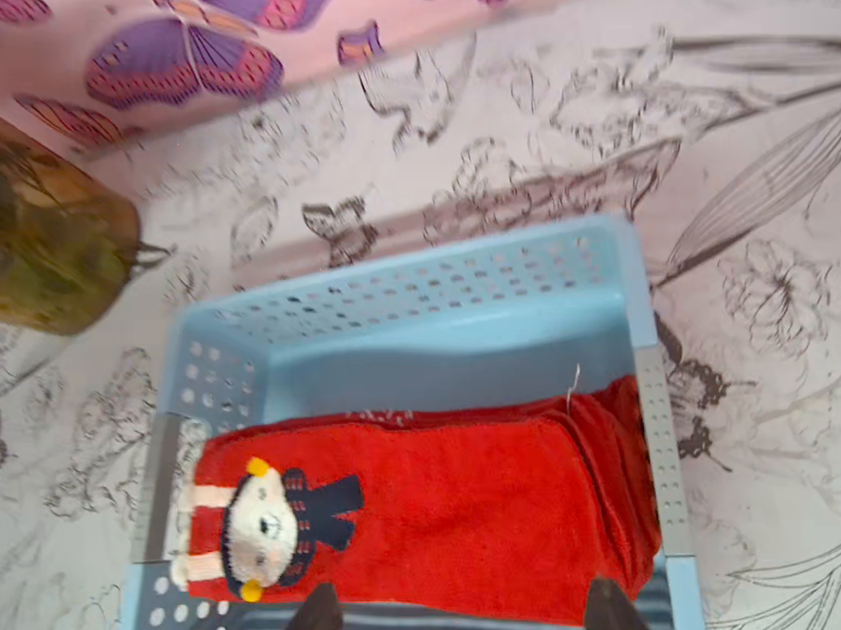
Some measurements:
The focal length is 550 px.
What's the depth of the blue basket @ (472, 324) in this frame? Use a full sentence. Answer: The camera's distance to the blue basket @ (472, 324) comes out to 36.3 cm.
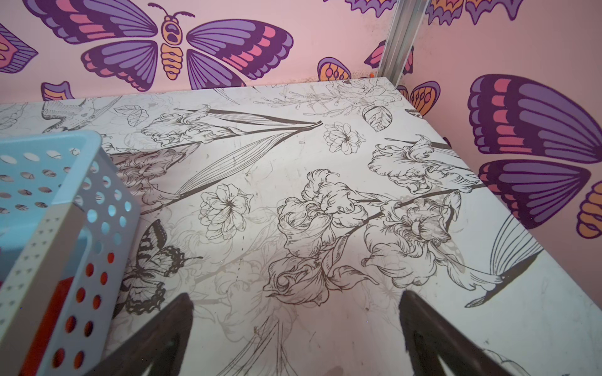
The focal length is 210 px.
What's the depth of the blue basket @ (55, 169) in this frame? Use a full sentence. Answer: The camera's distance to the blue basket @ (55, 169) comes out to 16.6 cm.
